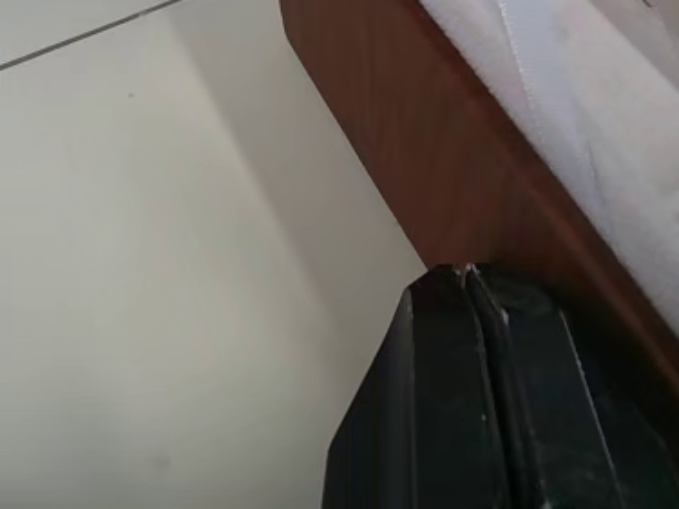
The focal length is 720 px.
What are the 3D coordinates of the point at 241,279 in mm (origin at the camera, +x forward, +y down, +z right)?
(132, 4, -17)

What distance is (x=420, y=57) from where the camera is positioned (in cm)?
9.0

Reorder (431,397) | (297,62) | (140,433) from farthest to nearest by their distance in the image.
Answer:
(297,62), (140,433), (431,397)

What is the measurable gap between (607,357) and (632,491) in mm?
17

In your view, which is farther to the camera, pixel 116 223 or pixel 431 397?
pixel 116 223

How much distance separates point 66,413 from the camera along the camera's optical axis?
122mm

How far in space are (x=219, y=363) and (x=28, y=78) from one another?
80mm

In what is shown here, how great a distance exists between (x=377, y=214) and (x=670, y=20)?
0.262 feet

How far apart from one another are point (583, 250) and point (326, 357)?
63mm

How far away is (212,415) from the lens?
0.121 m

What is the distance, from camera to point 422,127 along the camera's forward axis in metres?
0.100

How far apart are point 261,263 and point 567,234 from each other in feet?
0.238

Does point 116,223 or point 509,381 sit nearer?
point 509,381

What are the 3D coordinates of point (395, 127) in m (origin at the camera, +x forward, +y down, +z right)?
(0.111, -0.020, 0.009)

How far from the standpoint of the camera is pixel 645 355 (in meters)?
0.067

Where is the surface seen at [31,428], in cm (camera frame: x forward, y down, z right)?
(12.2, 2.8, -5.0)

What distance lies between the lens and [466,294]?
8.5 cm

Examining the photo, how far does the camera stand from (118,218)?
140 millimetres

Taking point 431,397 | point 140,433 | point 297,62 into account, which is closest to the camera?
point 431,397

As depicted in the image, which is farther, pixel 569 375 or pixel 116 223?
pixel 116 223

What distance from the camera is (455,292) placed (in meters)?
0.085

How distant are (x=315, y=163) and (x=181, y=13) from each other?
0.173ft

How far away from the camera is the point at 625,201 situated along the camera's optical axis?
0.215 feet
